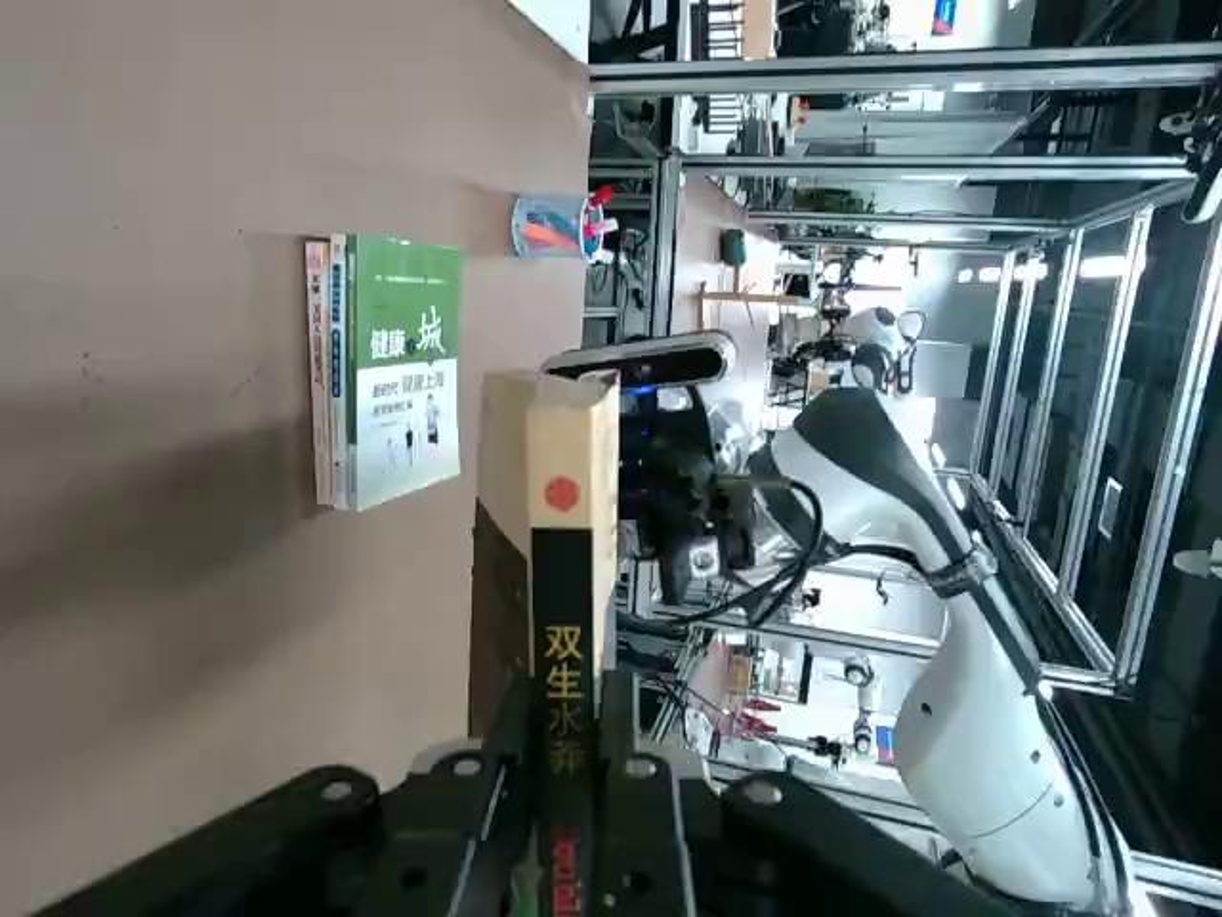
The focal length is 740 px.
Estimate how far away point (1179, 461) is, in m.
1.649
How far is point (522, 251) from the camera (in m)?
1.002
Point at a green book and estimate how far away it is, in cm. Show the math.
Pixel: (405, 295)
Endpoints: (405, 241), (405, 493)
Apparent span = 493 − 241 = 252 px
Real span ≈ 23.7 cm
Depth = focal length × real span ÷ apparent span = 740 × 23.7 ÷ 252 = 69.6 cm
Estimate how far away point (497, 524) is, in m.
0.147
